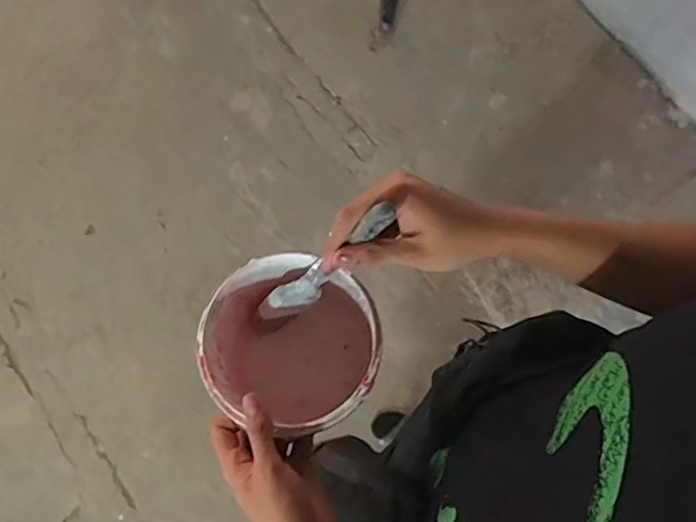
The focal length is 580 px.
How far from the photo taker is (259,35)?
1.824 meters

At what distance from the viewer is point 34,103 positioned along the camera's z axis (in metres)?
1.629

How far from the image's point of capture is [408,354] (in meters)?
1.589

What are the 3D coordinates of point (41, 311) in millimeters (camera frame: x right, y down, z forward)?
(-838, 138, 1551)

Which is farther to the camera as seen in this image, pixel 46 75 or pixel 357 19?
pixel 357 19

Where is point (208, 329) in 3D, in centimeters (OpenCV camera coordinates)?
(-13.1, 6.4, 53.6)

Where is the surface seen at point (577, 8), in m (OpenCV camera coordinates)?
(0.741, -0.818, 1.911)

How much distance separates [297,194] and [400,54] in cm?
58.1

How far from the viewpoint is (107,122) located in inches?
63.99

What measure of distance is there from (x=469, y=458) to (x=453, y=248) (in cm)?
19.3

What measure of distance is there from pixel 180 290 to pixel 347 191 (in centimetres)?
55.8

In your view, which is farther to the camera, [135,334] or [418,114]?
[418,114]

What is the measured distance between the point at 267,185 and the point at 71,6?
0.894m

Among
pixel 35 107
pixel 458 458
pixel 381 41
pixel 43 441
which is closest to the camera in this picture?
pixel 458 458

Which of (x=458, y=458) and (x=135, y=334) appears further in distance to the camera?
(x=135, y=334)

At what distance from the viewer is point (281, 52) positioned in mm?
1802

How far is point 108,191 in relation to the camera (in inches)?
63.81

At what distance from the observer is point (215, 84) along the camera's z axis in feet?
5.872

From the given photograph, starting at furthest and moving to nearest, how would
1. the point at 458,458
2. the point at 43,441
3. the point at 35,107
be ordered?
the point at 35,107, the point at 43,441, the point at 458,458

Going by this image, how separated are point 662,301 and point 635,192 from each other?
1536mm

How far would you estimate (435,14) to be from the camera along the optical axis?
1.866 meters

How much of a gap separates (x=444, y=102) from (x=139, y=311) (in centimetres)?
112.7

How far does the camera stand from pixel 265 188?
1.682 m
